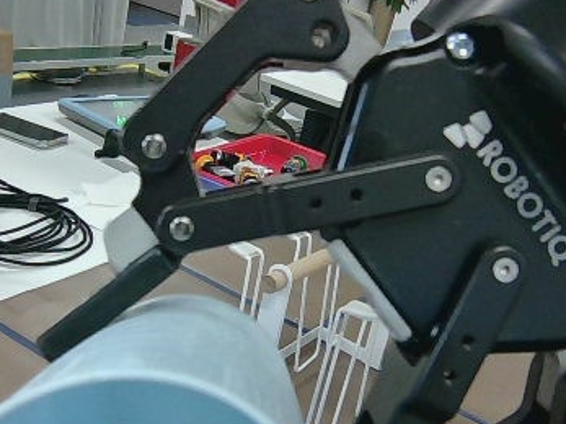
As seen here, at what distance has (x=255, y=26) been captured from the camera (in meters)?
0.166

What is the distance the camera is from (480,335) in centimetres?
16.8

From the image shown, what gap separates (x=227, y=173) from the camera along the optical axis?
1.324 metres

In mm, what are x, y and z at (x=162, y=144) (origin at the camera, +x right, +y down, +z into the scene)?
(-27, -15, 167)

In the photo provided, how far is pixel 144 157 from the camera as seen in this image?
0.548 feet

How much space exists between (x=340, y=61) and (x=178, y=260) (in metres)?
0.058

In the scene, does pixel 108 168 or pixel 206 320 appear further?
pixel 108 168

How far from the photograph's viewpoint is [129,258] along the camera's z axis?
171mm

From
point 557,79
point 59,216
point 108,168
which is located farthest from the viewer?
point 108,168

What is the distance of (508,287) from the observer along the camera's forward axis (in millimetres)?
167

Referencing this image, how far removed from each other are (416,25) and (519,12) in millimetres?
33

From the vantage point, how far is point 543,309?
0.573 feet

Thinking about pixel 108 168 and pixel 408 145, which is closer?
pixel 408 145

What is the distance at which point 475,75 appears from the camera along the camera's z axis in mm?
168

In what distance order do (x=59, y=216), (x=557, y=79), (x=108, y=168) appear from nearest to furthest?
(x=557, y=79)
(x=59, y=216)
(x=108, y=168)

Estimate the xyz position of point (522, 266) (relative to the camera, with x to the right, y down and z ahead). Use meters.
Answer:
(0.053, 0.012, 0.167)

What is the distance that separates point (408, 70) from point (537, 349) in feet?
0.235

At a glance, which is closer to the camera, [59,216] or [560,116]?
[560,116]

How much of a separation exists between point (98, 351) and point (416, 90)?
89 millimetres

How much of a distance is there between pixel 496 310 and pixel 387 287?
0.024 metres

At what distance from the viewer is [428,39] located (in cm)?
17.1

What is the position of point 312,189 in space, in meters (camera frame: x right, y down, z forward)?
(0.006, -0.005, 0.164)
